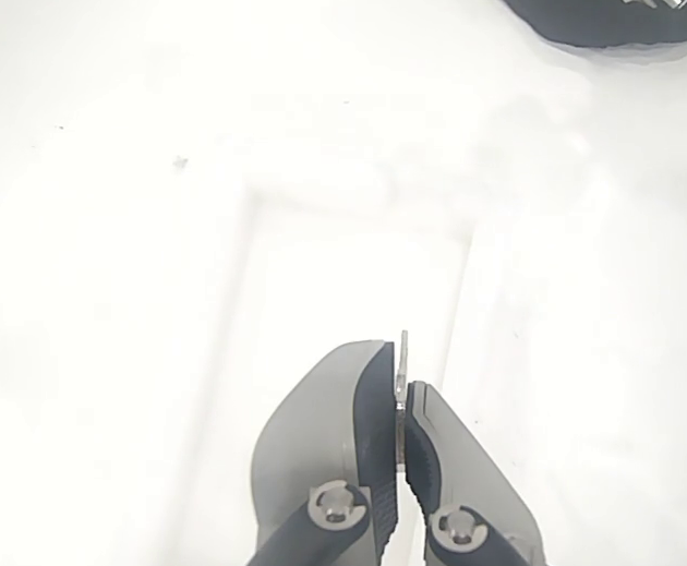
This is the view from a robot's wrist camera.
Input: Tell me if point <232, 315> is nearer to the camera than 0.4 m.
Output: Yes.
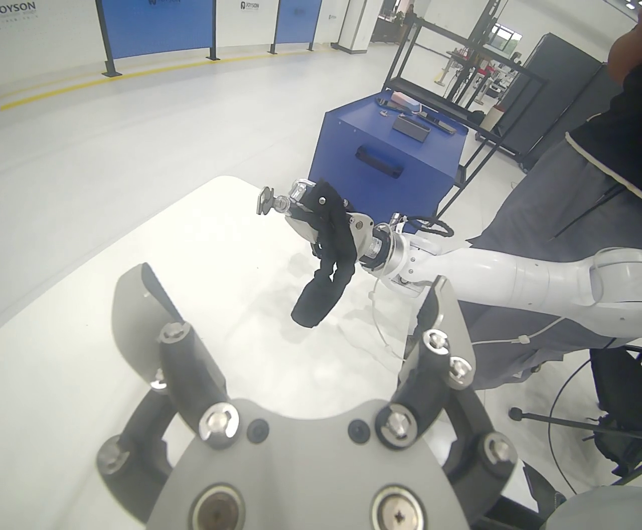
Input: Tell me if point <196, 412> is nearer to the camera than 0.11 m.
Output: Yes.
